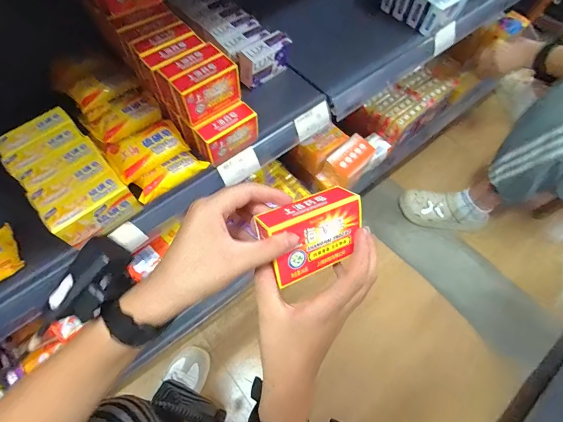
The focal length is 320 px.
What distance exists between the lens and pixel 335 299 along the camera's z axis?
251 millimetres

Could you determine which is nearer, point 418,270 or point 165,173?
point 165,173

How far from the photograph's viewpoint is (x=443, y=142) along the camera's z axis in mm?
1149

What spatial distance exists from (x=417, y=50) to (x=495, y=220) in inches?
26.23

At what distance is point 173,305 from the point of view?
9.34 inches

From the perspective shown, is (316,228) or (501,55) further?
(501,55)

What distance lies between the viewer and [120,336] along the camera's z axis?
24.4cm

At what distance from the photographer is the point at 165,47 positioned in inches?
18.06

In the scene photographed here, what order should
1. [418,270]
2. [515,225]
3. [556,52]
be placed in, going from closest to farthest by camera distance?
[556,52], [418,270], [515,225]

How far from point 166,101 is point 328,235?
352 millimetres

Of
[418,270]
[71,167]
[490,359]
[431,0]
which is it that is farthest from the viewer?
[418,270]

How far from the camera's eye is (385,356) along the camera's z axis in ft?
2.69

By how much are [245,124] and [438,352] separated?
73.4 centimetres

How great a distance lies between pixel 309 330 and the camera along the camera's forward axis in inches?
9.98

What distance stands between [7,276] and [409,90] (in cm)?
95.9

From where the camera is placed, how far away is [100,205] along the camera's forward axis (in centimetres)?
40.7

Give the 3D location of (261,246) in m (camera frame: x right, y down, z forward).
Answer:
(-0.015, 0.027, 0.244)

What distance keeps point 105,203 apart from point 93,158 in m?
0.08

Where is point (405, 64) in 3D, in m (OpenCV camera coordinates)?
(0.261, -0.309, 0.671)

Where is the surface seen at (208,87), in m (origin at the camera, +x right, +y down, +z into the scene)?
(-0.100, -0.169, 0.437)

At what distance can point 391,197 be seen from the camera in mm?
1012

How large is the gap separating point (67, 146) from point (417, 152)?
998 mm
